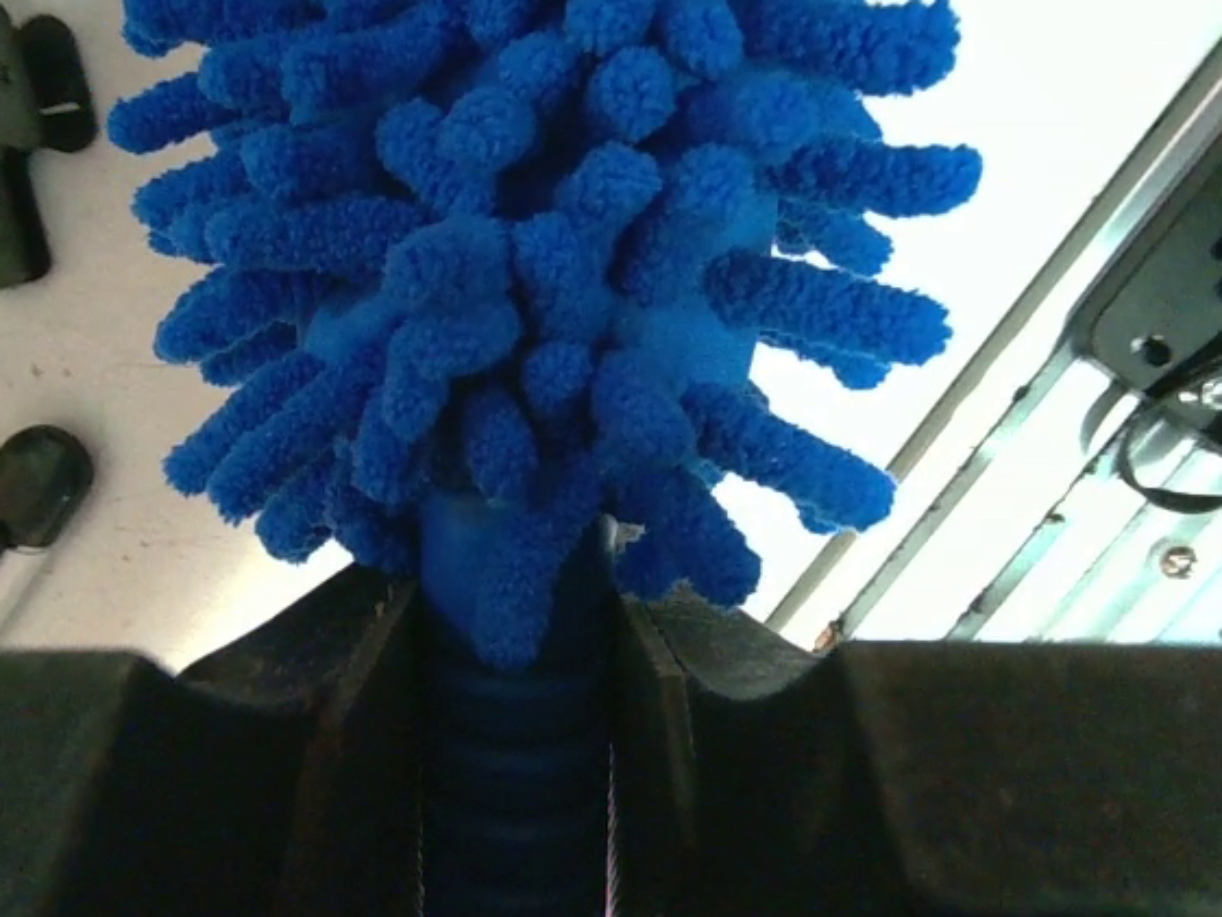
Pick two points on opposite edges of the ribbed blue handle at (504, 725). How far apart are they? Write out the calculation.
Real size ≈ 2.1 cm
Opposite edges: (427, 725), (605, 727)
Size in the image = sqrt((605 - 427)^2 + (727 - 725)^2) = 178 px
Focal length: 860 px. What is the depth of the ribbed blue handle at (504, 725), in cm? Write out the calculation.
Depth = focal length * real size / size in the image = 860 * 2.1 / 178 = 10.1 cm
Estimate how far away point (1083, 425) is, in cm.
23.8
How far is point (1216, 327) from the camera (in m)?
0.223
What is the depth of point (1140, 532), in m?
0.242
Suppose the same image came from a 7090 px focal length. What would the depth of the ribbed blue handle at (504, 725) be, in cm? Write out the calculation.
Depth = focal length * real size / size in the image = 7090 * 2.1 / 178 = 83.6 cm
